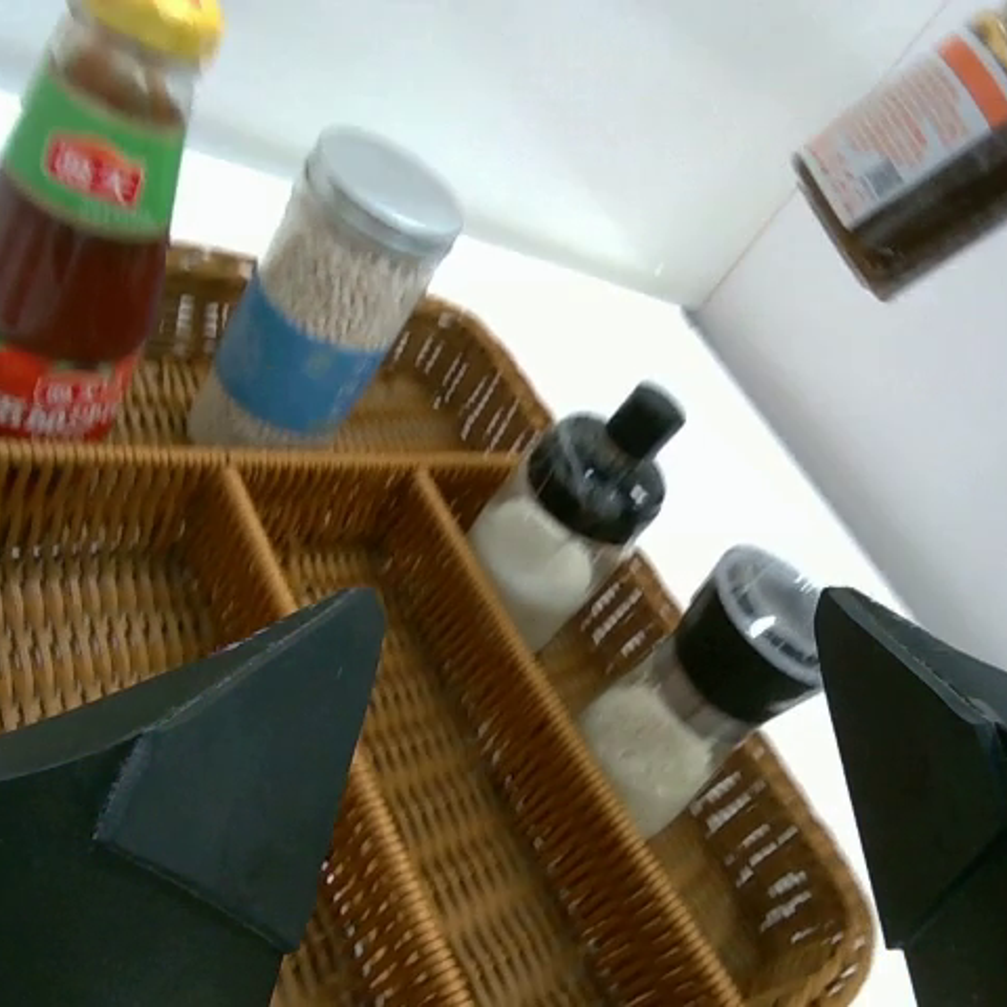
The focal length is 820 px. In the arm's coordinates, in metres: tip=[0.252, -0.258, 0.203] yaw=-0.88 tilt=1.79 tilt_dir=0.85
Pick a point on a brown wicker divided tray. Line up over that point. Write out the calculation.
Brown wicker divided tray: pixel (494, 880)
Spot straight below the gripper: (251, 983)
Offset right in the image: about 0.071 m
Offset up in the image: about 0.056 m
Image right, in the arm's axes = (cos(yaw), sin(yaw)) = (cos(-0.88), sin(-0.88)) = (0.637, -0.771)
Image up, in the arm's axes = (-sin(yaw), cos(yaw)) = (0.771, 0.637)
Move = offset right * image right + offset up * image up = 0.071 * (0.637, -0.771) + 0.056 * (0.771, 0.637) = (0.088, -0.019) m
New position = tip + move = (0.252, -0.258) + (0.088, -0.019) = (0.340, -0.277) m
Distance to move = sqrt(0.088^2 + (-0.019)^2) = 0.090 m
Lined up before the move (within 0.02 m)? 0.090 >= 0.02, so no
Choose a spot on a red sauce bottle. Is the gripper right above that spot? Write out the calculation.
Red sauce bottle: pixel (70, 225)
Spot straight below the gripper: (251, 983)
Offset right in the image: about -0.140 m
Offset up in the image: about 0.110 m
Image right, in the arm's axes = (cos(yaw), sin(yaw)) = (cos(-0.88), sin(-0.88)) = (0.637, -0.771)
Image up, in the arm's axes = (-sin(yaw), cos(yaw)) = (0.771, 0.637)
Move = offset right * image right + offset up * image up = -0.140 * (0.637, -0.771) + 0.110 * (0.771, 0.637) = (-0.004, 0.178) m
New position = tip + move = (0.252, -0.258) + (-0.004, 0.178) = (0.248, -0.080) m
Distance to move = sqrt((-0.004)^2 + 0.178^2) = 0.178 m
Lined up (within 0.02 m)? 0.178 >= 0.02, so no
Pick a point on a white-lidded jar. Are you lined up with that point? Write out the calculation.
White-lidded jar: pixel (372, 221)
Spot straight below the gripper: (251, 983)
Offset right in the image: about -0.079 m, ignoring height (the point only appears right of the landing spot because of the viewpoint)
Offset up in the image: about 0.174 m
Image right, in the arm's axes = (cos(yaw), sin(yaw)) = (cos(-0.88), sin(-0.88)) = (0.637, -0.771)
Image up, in the arm's axes = (-sin(yaw), cos(yaw)) = (0.771, 0.637)
Move = offset right * image right + offset up * image up = -0.079 * (0.637, -0.771) + 0.174 * (0.771, 0.637) = (0.084, 0.172) m
New position = tip + move = (0.252, -0.258) + (0.084, 0.172) = (0.336, -0.086) m
Distance to move = sqrt(0.084^2 + 0.172^2) = 0.191 m
Lined up (within 0.02 m)? 0.191 >= 0.02, so no
